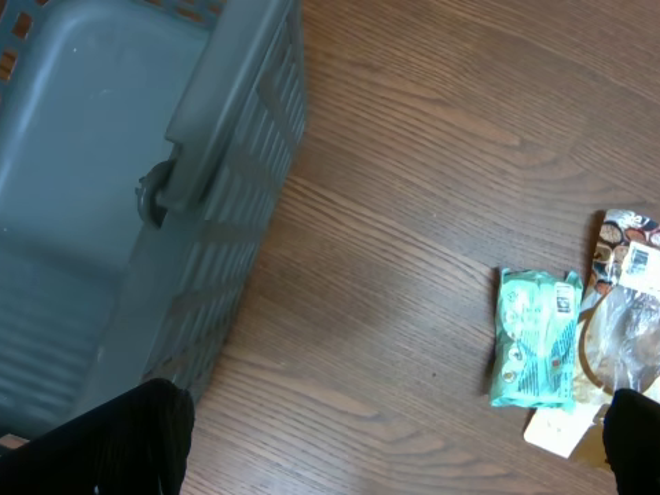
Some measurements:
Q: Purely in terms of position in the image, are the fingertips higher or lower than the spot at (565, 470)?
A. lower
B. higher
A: B. higher
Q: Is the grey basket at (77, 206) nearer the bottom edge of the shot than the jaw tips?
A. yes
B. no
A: B. no
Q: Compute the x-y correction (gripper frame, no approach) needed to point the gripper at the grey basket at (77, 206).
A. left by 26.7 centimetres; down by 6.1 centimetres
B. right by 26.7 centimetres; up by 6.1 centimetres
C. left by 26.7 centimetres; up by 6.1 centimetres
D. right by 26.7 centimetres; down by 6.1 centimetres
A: A. left by 26.7 centimetres; down by 6.1 centimetres
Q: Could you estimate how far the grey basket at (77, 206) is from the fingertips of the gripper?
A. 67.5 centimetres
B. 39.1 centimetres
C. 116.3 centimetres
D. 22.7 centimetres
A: B. 39.1 centimetres
